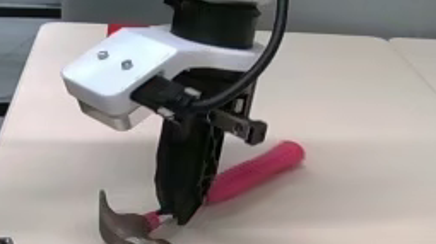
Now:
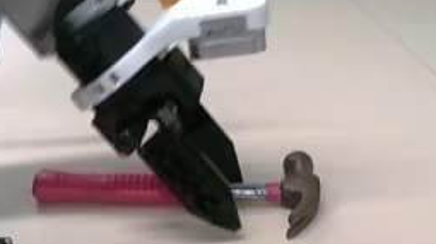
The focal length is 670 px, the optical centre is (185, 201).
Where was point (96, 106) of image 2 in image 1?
moved
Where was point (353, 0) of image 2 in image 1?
[392, 46]
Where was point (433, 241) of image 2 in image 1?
out of view
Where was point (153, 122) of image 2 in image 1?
moved
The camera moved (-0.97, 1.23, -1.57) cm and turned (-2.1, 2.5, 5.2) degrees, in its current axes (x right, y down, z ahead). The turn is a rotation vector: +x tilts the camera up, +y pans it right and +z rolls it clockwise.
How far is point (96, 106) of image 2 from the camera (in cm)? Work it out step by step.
In image 1: it moved, so can't triangulate
Estimated depth ≈ 35.8 cm
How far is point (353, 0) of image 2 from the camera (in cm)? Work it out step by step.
In image 1: (392, 46)
Lens distortion: small
Corrected for the turn = (392, 46) rotated by (2.1, -2.5, -5.2) degrees = (346, 5)
Disparity in x = 346 − 353 = -7 px, too small to triangulate
Estimated depth ≈ 76.6 cm
